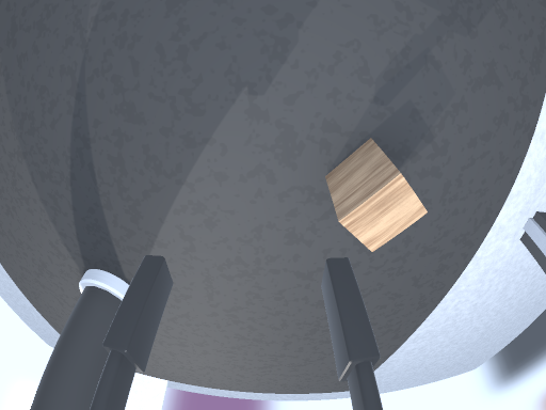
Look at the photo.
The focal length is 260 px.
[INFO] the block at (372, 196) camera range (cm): 13
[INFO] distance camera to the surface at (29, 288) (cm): 33
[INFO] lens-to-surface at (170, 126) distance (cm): 16
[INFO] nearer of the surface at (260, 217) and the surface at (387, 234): surface at (387, 234)
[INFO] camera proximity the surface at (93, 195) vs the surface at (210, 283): surface at (93, 195)
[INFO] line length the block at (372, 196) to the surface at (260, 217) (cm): 10
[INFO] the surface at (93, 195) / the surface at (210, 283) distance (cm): 15
